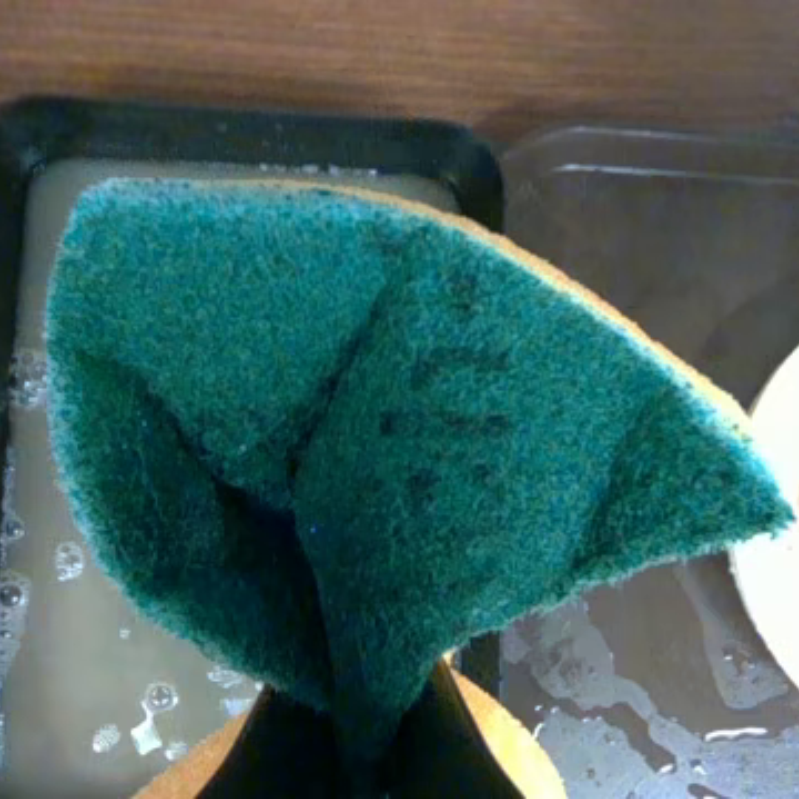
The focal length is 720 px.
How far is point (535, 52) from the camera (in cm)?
31.5
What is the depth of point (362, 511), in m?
0.07
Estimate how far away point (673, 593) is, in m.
0.29
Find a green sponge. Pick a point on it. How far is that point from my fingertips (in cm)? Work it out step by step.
Where the fingertips would meet: pixel (362, 656), depth ≈ 9.5 cm
Green sponge: pixel (382, 442), depth ≈ 7.1 cm
Ahead = object depth − fingertip depth = 7.1 − 9.5 = -2.4 cm
Right of the fingertips ≈ 0.2 cm
Down from the fingertips ≈ -3.0 cm
Total distance = √(ahead² + right² + down²) = √((-2.4)² + 0.2² + (-3.0)²) = 3.8 cm
